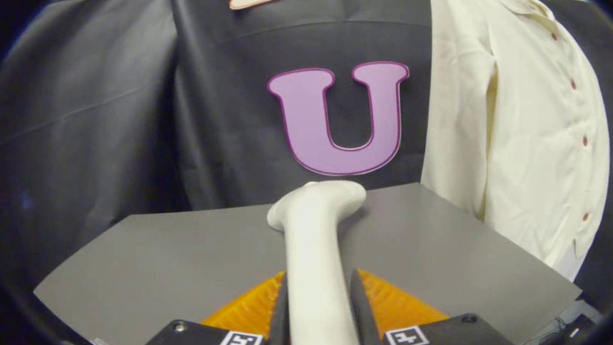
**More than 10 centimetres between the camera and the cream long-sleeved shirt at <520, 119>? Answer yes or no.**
Yes

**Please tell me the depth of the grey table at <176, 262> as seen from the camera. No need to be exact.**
Approx. 19 centimetres

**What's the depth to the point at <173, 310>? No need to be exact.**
Approx. 12 centimetres

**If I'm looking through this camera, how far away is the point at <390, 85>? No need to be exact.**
Approx. 44 centimetres

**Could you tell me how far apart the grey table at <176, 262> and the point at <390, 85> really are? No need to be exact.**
Approx. 50 centimetres

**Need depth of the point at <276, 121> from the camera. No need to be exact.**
Approx. 54 centimetres

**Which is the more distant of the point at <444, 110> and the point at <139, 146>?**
The point at <139, 146>

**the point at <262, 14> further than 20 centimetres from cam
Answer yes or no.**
Yes

